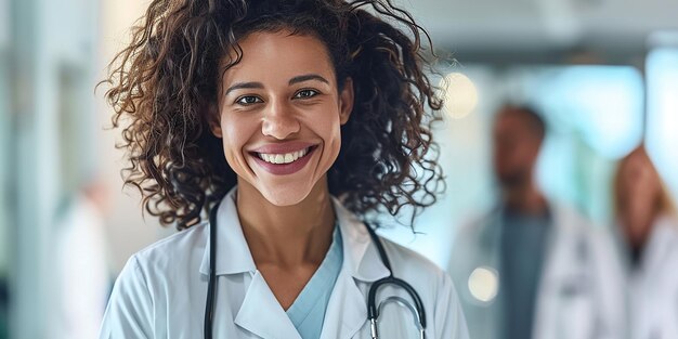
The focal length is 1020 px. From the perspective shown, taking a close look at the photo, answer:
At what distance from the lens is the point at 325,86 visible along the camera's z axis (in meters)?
1.45

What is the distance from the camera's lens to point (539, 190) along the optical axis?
421 centimetres

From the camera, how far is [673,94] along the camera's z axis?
211 inches

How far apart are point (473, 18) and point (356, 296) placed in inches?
161

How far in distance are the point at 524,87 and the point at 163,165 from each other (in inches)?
159

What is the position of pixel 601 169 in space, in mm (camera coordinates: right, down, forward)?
(1401, 0, 5449)

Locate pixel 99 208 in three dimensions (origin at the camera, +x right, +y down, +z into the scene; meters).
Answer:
(-0.93, 0.15, 3.95)

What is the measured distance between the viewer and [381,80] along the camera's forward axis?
1.61 m

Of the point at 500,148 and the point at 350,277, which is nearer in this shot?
the point at 350,277

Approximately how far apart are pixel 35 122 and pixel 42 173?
0.70 ft

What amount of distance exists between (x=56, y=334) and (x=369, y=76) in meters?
2.64

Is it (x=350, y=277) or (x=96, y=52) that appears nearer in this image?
(x=350, y=277)

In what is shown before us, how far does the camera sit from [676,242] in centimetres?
377

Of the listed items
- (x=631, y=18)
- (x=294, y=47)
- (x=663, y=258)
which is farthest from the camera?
(x=631, y=18)

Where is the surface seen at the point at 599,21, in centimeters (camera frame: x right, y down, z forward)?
(137, -78, 539)

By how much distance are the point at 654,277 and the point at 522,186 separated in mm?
651

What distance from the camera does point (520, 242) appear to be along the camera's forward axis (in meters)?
4.13

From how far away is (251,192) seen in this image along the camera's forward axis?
1.55 metres

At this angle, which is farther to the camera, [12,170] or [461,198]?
[461,198]

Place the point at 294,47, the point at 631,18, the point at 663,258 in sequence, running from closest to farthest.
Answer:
the point at 294,47 < the point at 663,258 < the point at 631,18

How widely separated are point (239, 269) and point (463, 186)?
4.04 meters

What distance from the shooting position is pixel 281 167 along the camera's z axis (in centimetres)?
144

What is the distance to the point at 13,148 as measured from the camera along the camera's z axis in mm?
4117
